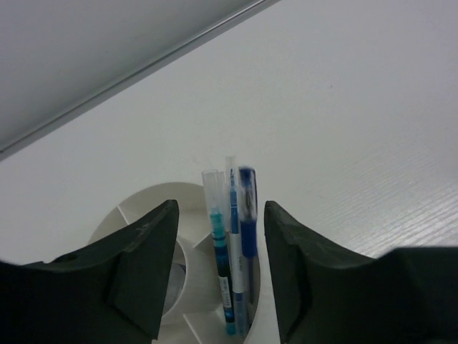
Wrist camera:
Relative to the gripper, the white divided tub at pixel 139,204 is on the left.
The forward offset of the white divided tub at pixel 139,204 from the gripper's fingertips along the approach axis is 4.9 cm.
